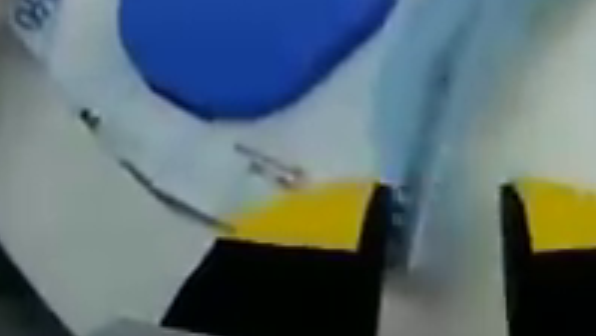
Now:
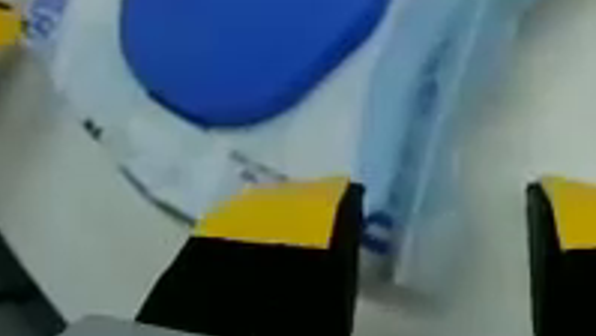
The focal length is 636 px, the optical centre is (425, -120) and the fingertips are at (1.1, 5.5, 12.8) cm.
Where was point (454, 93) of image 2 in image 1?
[465, 89]
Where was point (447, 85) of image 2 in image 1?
[458, 81]
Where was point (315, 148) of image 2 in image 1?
[325, 142]
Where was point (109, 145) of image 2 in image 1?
[106, 135]
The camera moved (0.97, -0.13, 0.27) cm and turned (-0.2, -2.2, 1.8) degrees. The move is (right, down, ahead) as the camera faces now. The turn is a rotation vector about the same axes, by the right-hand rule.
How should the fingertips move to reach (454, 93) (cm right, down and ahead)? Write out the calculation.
Same point in image 1: (465, 89)
Lens distortion: small
With the camera's turn undone = (465, 89) rotated by (0.2, 2.2, -1.8) degrees = (496, 85)
Shift in x = 496 - 454 = 42 px
Pixels from centre = 496 - 425 = 71 px
Depth = (focal length * move right - pixels from centre * move ahead) / shift = (636 * 0.97 - 71 * 0.27) / 42 = (616.92 - 19.17) / 42 = 597.75 / 42 = 14.2 cm
Right of the camera ~ 0.7 cm
Down from the camera ~ 5.0 cm
Offset = (right, down, depth) - fingertips = (0.7, 5.0, 14.2) - (1.1, 5.5, 12.8) = (-0.4, -0.5, 1.4) cm
Between the fingers? maybe
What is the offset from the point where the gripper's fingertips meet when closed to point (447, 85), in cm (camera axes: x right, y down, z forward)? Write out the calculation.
Same point in image 1: (458, 81)
Lens distortion: small
With the camera's turn undone = (458, 81) rotated by (0.2, 2.2, -1.8) degrees = (489, 78)
Shift in x = 489 - 447 = 42 px
Pixels from centre = 489 - 425 = 64 px
Depth = (focal length * move right - pixels from centre * move ahead) / shift = (636 * 0.97 - 64 * 0.27) / 42 = (616.92 - 17.28) / 42 = 599.64 / 42 = 14.3 cm
Right of the camera ~ 0.5 cm
Down from the camera ~ 4.8 cm
Offset = (right, down, depth) - fingertips = (0.5, 4.8, 14.3) - (1.1, 5.5, 12.8) = (-0.6, -0.7, 1.5) cm
Between the fingers? no
